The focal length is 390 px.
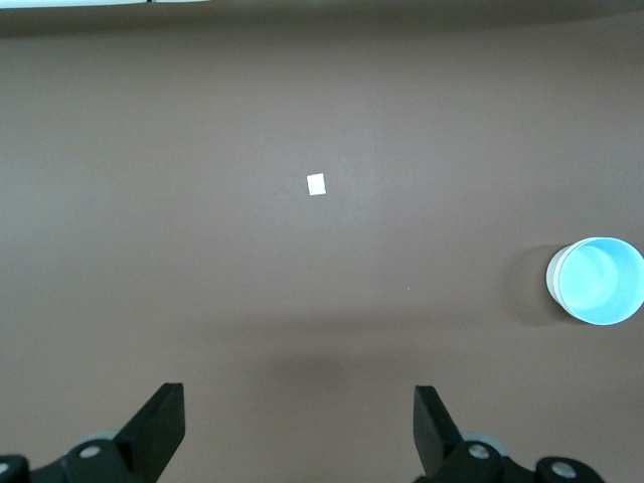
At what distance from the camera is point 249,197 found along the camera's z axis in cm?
59.2

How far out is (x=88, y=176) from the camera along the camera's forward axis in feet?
1.970

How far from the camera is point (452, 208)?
58.2 centimetres

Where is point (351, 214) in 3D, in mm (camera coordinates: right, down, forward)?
(40, -47, 588)

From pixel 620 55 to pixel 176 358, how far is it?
2.635 ft

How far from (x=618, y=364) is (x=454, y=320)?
0.254 metres

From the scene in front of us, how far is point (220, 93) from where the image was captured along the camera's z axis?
58.9 cm

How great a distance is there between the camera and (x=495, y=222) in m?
0.580

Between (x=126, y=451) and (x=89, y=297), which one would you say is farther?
(x=89, y=297)

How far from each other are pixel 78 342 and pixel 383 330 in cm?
47.8

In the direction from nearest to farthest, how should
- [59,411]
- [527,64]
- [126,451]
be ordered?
[126,451] → [527,64] → [59,411]

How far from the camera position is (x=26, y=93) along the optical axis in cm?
59.9

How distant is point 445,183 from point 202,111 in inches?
15.04

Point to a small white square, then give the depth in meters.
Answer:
(315, 184), 0.588 meters

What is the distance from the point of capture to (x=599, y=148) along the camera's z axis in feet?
1.874

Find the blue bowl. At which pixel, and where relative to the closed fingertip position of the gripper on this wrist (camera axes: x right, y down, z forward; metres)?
(598, 281), offset (0.413, -0.010, 0.406)

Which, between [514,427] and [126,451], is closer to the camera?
[126,451]

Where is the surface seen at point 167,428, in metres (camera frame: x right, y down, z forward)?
(-0.055, 0.064, 0.135)

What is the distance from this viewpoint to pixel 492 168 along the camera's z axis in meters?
0.578
